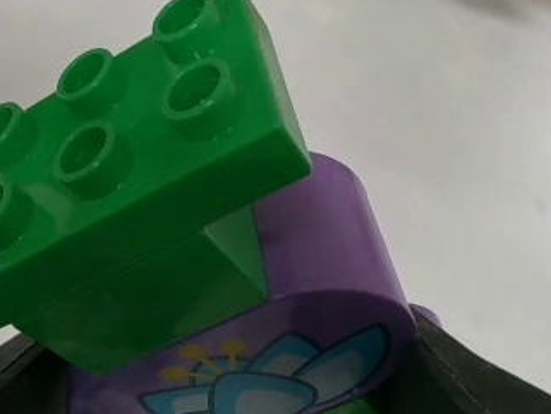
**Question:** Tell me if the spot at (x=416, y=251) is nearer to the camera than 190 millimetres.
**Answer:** no

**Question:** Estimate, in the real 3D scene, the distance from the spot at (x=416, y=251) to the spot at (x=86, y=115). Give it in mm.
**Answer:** approx. 286 millimetres

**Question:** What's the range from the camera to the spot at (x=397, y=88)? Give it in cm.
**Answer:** approx. 37 centimetres

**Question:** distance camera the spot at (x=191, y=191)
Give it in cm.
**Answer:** approx. 8 centimetres

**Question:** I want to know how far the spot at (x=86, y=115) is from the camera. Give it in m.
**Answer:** approx. 0.09 metres

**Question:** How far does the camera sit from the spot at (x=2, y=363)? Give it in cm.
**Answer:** approx. 11 centimetres

